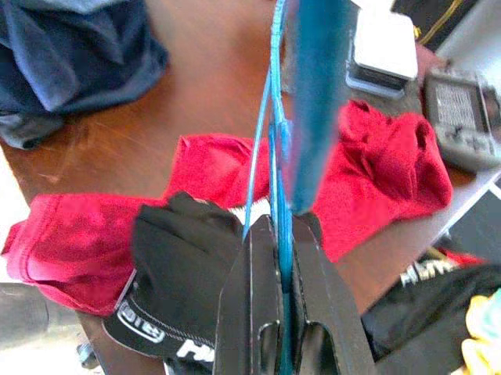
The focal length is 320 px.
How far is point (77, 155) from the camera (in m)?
0.350
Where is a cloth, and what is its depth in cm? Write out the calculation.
Location: (186, 242)
Edge pixels: (154, 354), (202, 203)
Size in pixels = sqrt((202 - 154)^2 + (354 - 203)^2) = 158 px
Physical size: about 11.5 cm
Depth = focal length * physical size / size in pixels = 320 * 11.5 / 158 = 23.3 cm
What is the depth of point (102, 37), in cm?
34.3
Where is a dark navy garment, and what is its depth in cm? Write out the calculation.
Location: (68, 62)
Edge pixels: (83, 15), (83, 110)
Size in pixels = 110 - 15 = 95 px
Physical size: about 9.7 cm
Depth = focal length * physical size / size in pixels = 320 * 9.7 / 95 = 32.7 cm
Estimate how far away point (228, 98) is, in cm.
42.7
